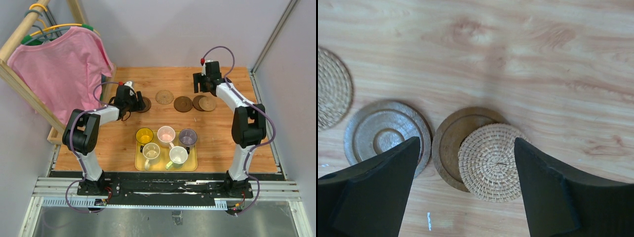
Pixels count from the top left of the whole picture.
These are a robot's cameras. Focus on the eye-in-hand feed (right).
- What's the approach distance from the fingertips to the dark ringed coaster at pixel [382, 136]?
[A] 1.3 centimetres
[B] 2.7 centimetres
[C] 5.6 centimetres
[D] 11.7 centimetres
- C
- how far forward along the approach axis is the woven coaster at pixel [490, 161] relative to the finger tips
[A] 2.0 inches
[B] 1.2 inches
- B
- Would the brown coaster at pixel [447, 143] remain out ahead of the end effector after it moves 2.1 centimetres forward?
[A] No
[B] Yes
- B
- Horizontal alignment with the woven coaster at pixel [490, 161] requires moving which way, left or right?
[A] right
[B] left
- A
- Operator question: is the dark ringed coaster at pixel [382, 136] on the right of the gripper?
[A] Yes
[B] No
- B
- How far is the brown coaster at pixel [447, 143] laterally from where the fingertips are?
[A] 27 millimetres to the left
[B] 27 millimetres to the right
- A
